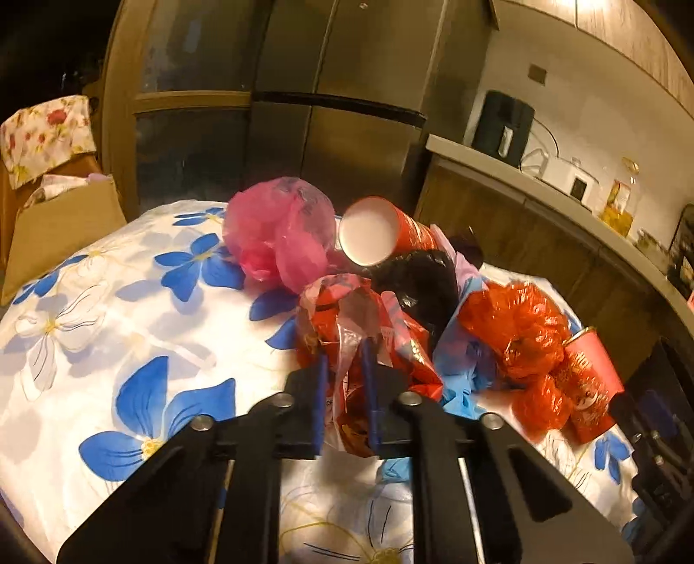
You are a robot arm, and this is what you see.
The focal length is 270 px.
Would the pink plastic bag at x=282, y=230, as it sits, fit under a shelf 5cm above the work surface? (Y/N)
N

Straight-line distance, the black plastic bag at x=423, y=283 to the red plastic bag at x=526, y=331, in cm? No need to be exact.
Around 8cm, point to point.

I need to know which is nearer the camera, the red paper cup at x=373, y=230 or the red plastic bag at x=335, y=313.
That's the red plastic bag.

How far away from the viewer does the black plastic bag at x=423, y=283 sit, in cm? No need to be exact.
The depth is 16cm.

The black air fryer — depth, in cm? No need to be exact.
About 76cm from the camera.

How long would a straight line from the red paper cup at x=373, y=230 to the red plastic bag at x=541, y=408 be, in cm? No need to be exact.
approx 18cm

